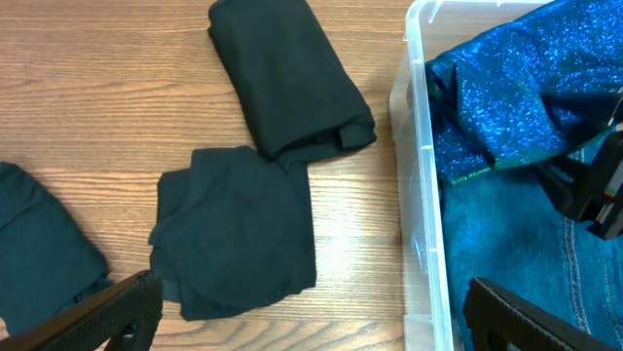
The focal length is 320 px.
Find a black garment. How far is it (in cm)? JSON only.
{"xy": [308, 116], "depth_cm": 33.5}
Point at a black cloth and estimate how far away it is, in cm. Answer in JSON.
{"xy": [232, 237], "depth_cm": 31.8}
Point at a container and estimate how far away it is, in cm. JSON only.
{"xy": [446, 22], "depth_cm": 30.9}
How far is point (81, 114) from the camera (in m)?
0.392
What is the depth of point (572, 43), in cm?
23.4
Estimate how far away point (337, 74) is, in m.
0.360
